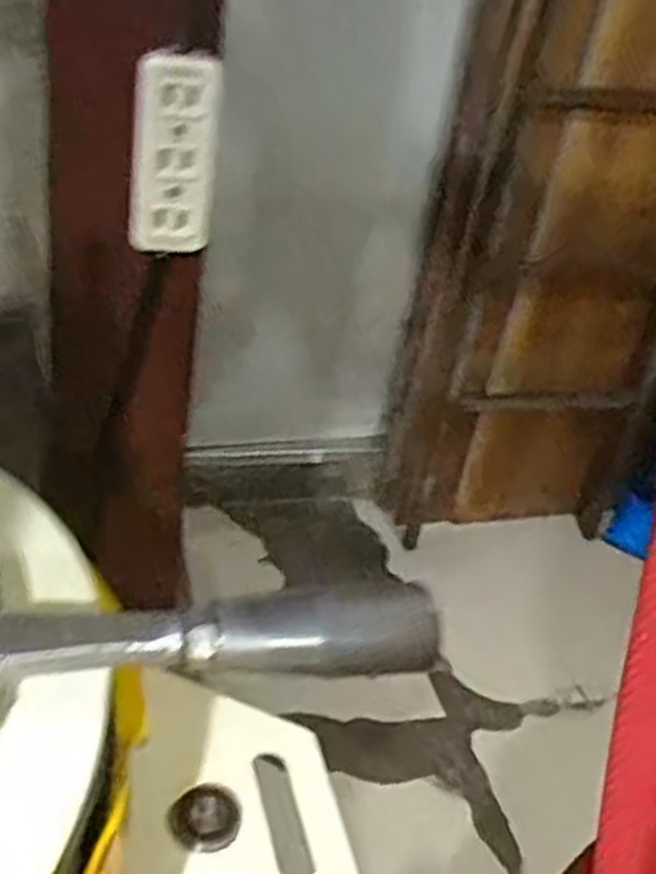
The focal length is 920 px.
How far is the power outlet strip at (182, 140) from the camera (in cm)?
52.5
